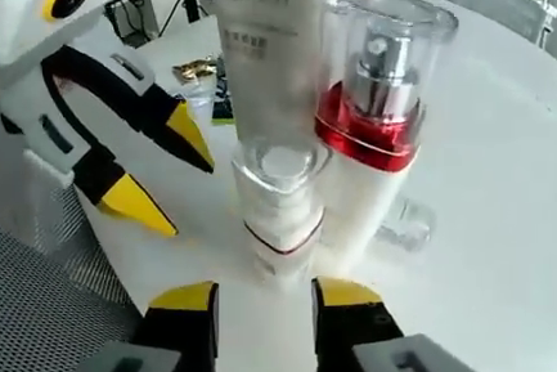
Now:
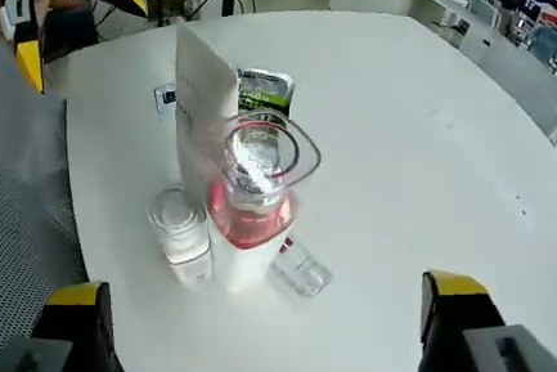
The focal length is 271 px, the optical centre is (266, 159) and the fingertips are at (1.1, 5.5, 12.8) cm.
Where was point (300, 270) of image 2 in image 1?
[403, 222]
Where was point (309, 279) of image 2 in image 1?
[416, 228]
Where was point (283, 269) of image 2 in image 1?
[388, 226]
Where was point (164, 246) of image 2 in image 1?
[265, 230]
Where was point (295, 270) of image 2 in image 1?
[399, 223]
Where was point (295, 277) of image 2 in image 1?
[402, 229]
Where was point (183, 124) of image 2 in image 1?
[246, 57]
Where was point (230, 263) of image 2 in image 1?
[349, 227]
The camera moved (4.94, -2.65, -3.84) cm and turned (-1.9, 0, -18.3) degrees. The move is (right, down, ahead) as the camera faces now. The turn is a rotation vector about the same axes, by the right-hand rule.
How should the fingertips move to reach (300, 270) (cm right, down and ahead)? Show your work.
Same point in image 1: (403, 222)
Lens distortion: too large to triangulate
Depth by eye ≈ 20.8 cm
Right of the camera ≈ 2.8 cm
Down from the camera ≈ 9.1 cm
Offset = (right, down, depth) - fingertips = (2.8, 9.1, 20.8) - (1.1, 5.5, 12.8) = (1.7, 3.6, 8.0) cm
Between the fingers? no
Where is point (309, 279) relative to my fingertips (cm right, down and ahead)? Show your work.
Same point in image 1: (416, 228)
Lens distortion: too large to triangulate
Depth by eye ≈ 21.2 cm
Right of the camera ≈ 3.6 cm
Down from the camera ≈ 10.2 cm
Offset = (right, down, depth) - fingertips = (3.6, 10.2, 21.2) - (1.1, 5.5, 12.8) = (2.5, 4.7, 8.4) cm
Between the fingers? no
